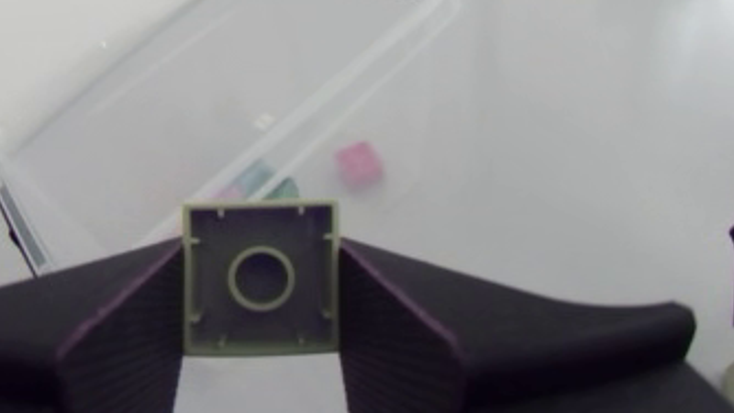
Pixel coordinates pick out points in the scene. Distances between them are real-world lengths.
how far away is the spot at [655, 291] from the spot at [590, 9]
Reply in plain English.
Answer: The spot at [655, 291] lies at a distance from the spot at [590, 9] of about 344mm.
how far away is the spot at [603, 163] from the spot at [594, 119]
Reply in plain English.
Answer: The spot at [603, 163] lies at a distance from the spot at [594, 119] of about 49mm.
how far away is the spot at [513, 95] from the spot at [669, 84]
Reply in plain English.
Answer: The spot at [513, 95] lies at a distance from the spot at [669, 84] of about 187mm.
